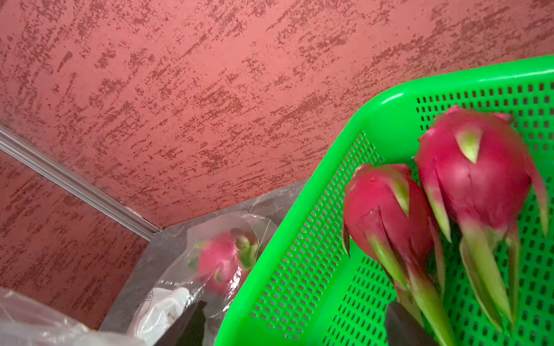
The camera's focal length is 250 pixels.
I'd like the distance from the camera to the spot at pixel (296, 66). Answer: About 34.3 centimetres from the camera.
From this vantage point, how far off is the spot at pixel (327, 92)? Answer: 35.8 centimetres.
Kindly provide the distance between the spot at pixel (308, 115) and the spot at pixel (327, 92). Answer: Estimated: 4.6 centimetres.
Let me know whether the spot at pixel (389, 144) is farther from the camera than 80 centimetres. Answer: No.
